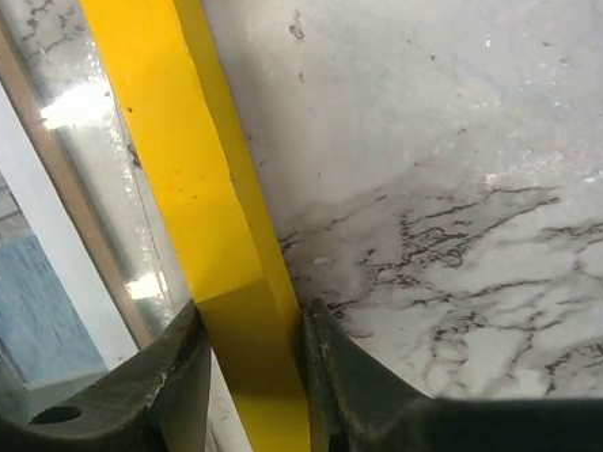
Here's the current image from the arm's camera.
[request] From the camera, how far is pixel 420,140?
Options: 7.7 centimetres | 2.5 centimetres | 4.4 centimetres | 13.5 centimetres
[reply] 13.5 centimetres
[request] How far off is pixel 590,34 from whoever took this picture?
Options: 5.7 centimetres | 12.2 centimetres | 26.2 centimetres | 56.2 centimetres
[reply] 12.2 centimetres
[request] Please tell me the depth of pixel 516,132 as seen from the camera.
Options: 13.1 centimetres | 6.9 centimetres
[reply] 13.1 centimetres
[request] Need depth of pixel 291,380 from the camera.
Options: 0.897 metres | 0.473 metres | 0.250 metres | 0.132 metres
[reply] 0.132 metres
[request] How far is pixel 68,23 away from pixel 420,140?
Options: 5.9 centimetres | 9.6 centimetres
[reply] 9.6 centimetres
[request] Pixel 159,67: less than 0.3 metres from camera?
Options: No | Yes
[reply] Yes
